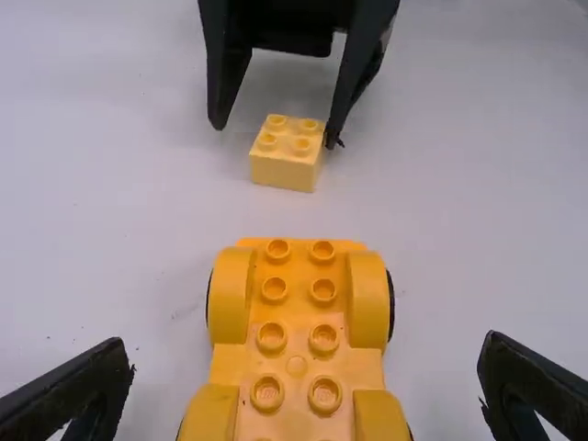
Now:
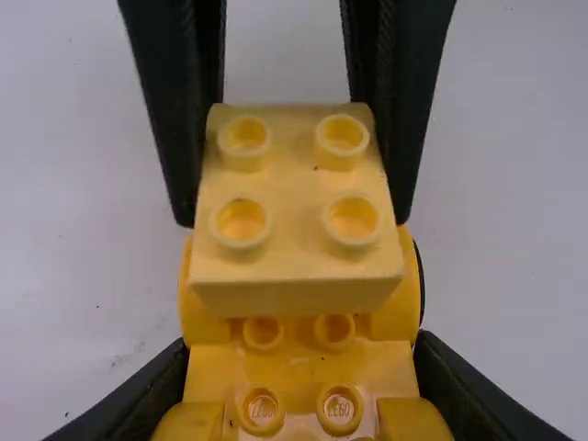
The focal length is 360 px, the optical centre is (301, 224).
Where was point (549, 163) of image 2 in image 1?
[518, 210]
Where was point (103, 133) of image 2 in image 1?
[168, 152]
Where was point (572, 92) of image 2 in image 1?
[541, 158]
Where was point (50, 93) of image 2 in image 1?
[125, 117]
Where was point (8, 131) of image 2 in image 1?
[92, 143]
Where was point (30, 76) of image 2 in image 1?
[110, 103]
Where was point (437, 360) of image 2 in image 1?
on the gripper
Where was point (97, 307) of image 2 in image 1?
[162, 281]
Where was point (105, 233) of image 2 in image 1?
[168, 228]
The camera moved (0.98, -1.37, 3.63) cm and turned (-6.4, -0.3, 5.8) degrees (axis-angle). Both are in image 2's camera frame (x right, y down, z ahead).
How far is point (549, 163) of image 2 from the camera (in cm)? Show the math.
Match in image 1: (518, 210)
Lens distortion: small
Without the rotation = (518, 210) rotated by (6.4, 0.3, -5.8) degrees = (519, 147)
Shift in x = 519 - 549 = -30 px
Pixels from centre = 519 - 301 = 218 px
Depth = (focal length * move right - pixels from centre * move ahead) / shift = (360 * 0.98 - 218 * 3.63) / (-30) = (352.8 - 791.34) / (-30) = -438.54 / (-30) = 14.6 cm
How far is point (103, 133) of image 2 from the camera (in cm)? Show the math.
Match in image 1: (168, 152)
Lens distortion: small
Without the rotation = (168, 152) rotated by (6.4, 0.3, -5.8) degrees = (158, 124)
Shift in x = 158 - 103 = 55 px
Pixels from centre = 158 - 301 = -143 px
Depth = (focal length * move right - pixels from centre * move ahead) / shift = (360 * 0.98 - (-143) * 3.63) / 55 = (352.8 - (-519.09)) / 55 = 871.89 / 55 = 15.9 cm
